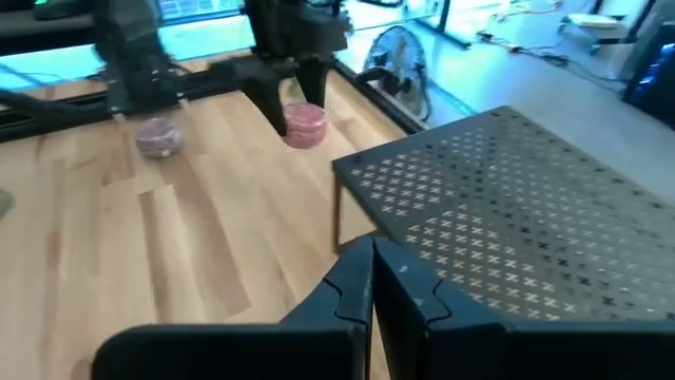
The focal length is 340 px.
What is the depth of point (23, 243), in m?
0.400
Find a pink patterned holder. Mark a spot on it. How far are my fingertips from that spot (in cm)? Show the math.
Where the fingertips would meet: pixel (376, 249), depth ≈ 10.9 cm
Pink patterned holder: pixel (306, 116), depth ≈ 40.8 cm
Ahead = object depth - fingertip depth = 40.8 - 10.9 = 29.9 cm
Right of the fingertips ≈ -5.5 cm
Down from the fingertips ≈ -10.8 cm
Total distance = √(ahead² + right² + down²) = √(29.9² + (-5.5)² + (-10.8)²) = 32.3 cm
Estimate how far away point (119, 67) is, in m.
0.537
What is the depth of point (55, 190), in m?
0.463
